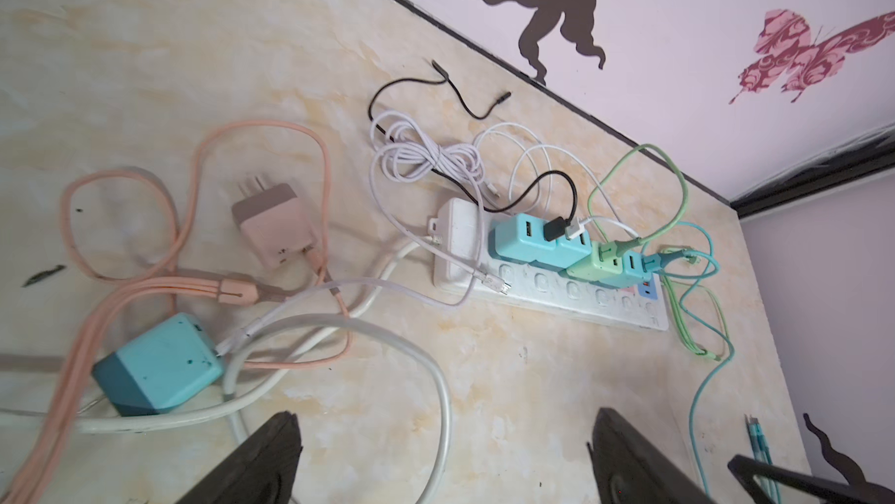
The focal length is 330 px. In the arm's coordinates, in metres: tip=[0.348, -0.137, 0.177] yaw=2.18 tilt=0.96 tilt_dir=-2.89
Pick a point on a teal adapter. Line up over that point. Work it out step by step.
Teal adapter: at (166, 363)
Where the gripper would land: (332, 412)
Offset right in the picture ≈ -0.096 m
Offset up in the picture ≈ 0.025 m
Picture right, in the arm's axes = (cos(yaw), sin(yaw)) = (cos(2.18), sin(2.18)) = (-0.572, 0.820)
Picture up, in the arm's axes = (-sin(yaw), cos(yaw)) = (-0.820, -0.572)
Move = offset right × picture right + offset up × picture up = -0.096 × (-0.572, 0.820) + 0.025 × (-0.820, -0.572) = (0.034, -0.093) m
Target = tip + move = (0.348, -0.137) + (0.034, -0.093) = (0.382, -0.230) m
Length of the move = √(0.034² + (-0.093)²) = 0.099 m
Already lined up (within 0.02 m)? 0.099 ≥ 0.02, so no
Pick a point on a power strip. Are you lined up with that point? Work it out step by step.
Power strip: at (540, 290)
Where the gripper would land: (332, 412)
Offset right in the picture ≈ 0.175 m
Offset up in the picture ≈ 0.095 m
Picture right, in the arm's axes = (cos(yaw), sin(yaw)) = (cos(2.18), sin(2.18)) = (-0.572, 0.820)
Picture up, in the arm's axes = (-sin(yaw), cos(yaw)) = (-0.820, -0.572)
Move = offset right × picture right + offset up × picture up = 0.175 × (-0.572, 0.820) + 0.095 × (-0.820, -0.572) = (-0.178, 0.089) m
Target = tip + move = (0.348, -0.137) + (-0.178, 0.089) = (0.170, -0.048) m
Length of the move = √((-0.178)² + 0.089²) = 0.199 m
Lined up (within 0.02 m)? 0.199 ≥ 0.02, so no
